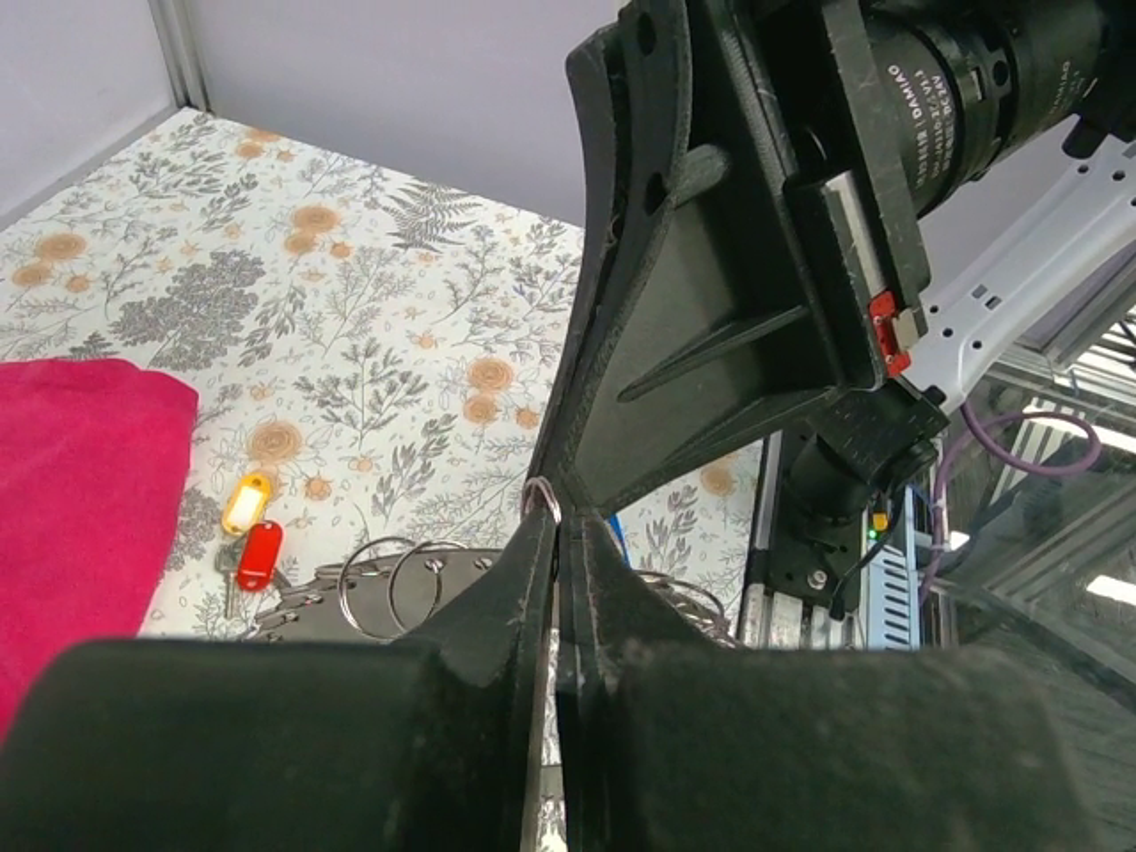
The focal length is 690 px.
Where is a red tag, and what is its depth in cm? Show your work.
Position in the image: (261, 549)
Edge pixels: (249, 590), (271, 522)
Size in the image = sqrt((271 - 249)^2 + (590 - 522)^2) = 71 px
Real size: about 4.6 cm
Distance = focal length * real size / size in the image = 690 * 4.6 / 71 = 44.7 cm
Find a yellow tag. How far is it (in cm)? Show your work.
Position in the image: (242, 515)
Edge pixels: (232, 535), (262, 475)
Size in the image = sqrt((262 - 232)^2 + (535 - 475)^2) = 67 px
Real size: about 4.8 cm
Distance = focal length * real size / size in the image = 690 * 4.8 / 67 = 49.4 cm
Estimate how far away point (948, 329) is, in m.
0.437
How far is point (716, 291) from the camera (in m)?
0.164
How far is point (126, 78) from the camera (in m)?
0.730
